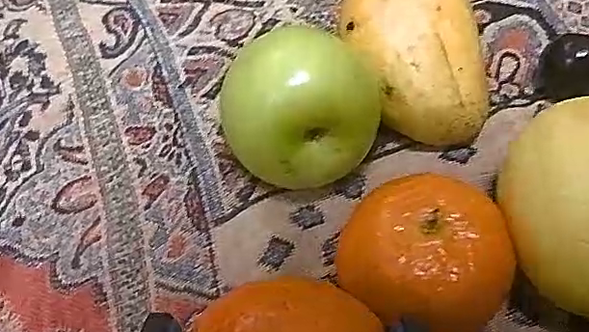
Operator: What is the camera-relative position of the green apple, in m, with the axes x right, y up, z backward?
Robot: [0.004, 0.020, -0.162]
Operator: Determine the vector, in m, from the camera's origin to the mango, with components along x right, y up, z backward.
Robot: [0.041, 0.040, -0.180]
